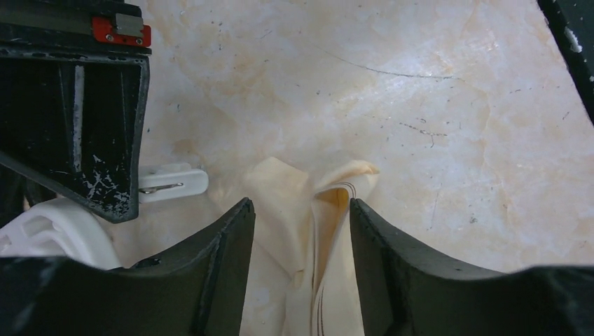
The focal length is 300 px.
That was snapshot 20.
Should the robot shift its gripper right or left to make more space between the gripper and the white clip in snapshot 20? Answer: Right
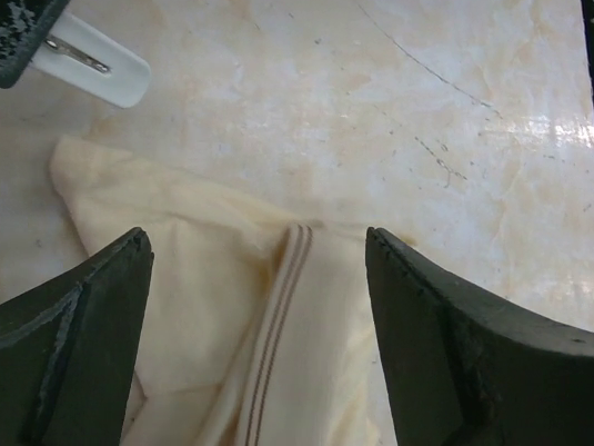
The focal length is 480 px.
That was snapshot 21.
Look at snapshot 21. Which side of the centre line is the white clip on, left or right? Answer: Left
